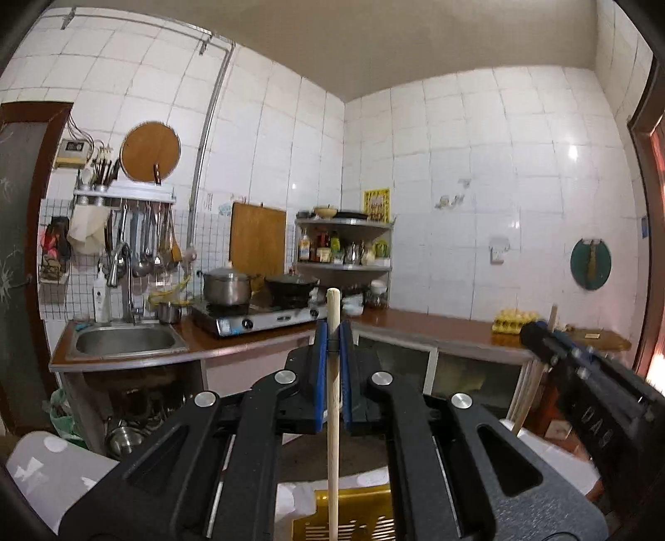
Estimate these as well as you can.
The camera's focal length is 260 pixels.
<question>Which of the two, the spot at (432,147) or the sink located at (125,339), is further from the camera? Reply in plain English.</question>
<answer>My answer is the spot at (432,147).</answer>
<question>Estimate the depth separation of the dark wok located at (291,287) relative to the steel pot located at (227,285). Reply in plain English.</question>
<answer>The gap is 287 mm.</answer>
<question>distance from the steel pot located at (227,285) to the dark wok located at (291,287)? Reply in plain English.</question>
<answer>I'd say 385 mm.</answer>
